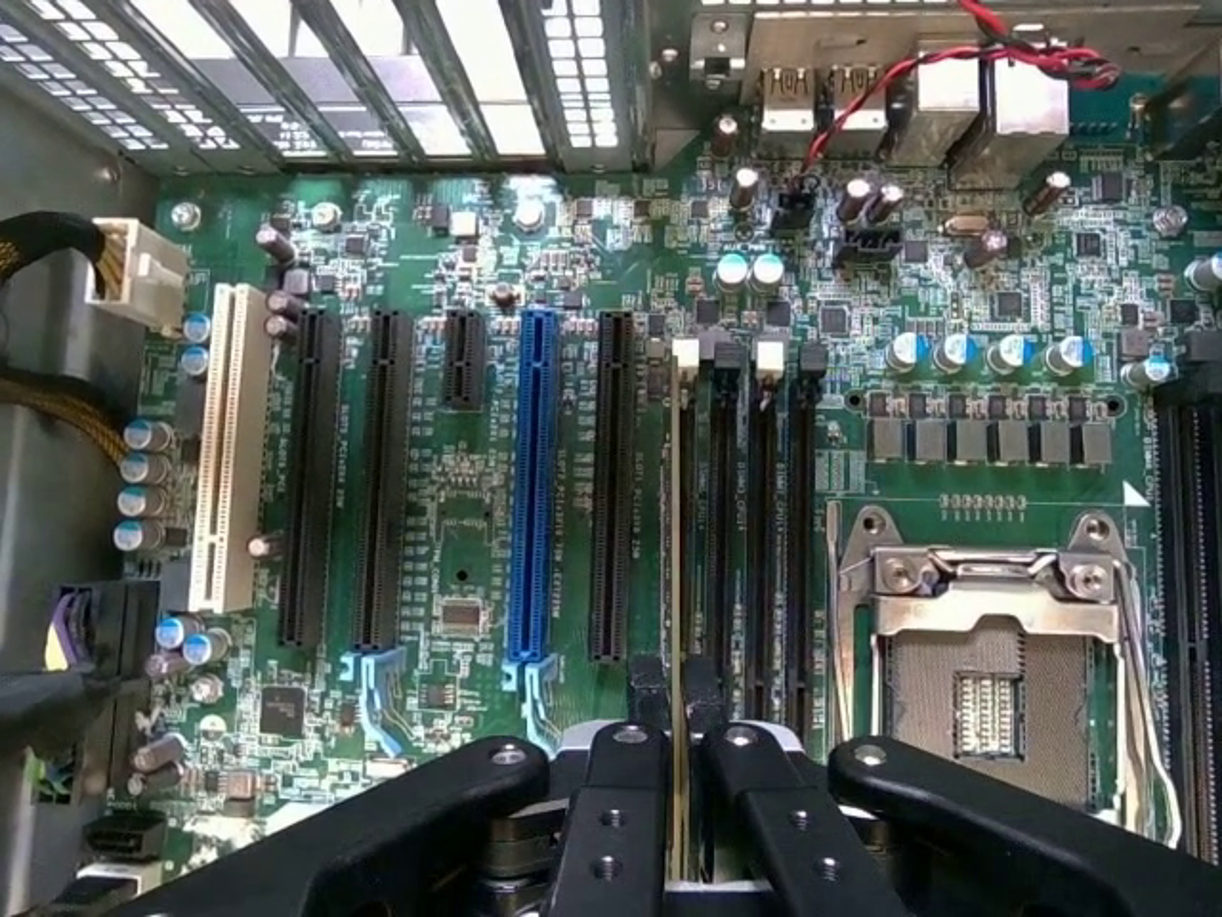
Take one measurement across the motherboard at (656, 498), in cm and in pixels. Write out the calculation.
Physical span: about 26.8 cm
Edge pixels: (137, 516), (1158, 481)
Span in the image = sqrt((1158 - 137)^2 + (516 - 481)^2) = 1022 px
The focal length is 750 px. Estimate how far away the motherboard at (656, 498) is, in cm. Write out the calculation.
Depth = focal length * physical span / span in the image = 750 * 26.8 / 1022 = 19.7 cm
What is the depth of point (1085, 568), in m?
0.184
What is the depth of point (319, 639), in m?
0.199
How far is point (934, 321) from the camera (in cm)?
19.8
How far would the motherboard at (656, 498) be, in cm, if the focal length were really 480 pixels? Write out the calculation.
Depth = focal length * physical span / span in the image = 480 * 26.8 / 1022 = 12.6 cm
